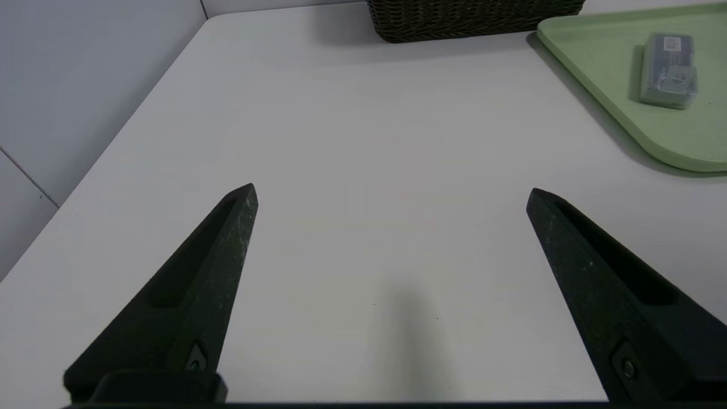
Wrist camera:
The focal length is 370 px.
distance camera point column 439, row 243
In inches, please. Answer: I'd say 8.7 inches.
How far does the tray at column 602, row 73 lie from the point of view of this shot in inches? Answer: Close to 13.4 inches.
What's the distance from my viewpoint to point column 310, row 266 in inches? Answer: It's roughly 8.5 inches from the lens.
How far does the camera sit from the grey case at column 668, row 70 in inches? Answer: Roughly 12.1 inches from the viewpoint.
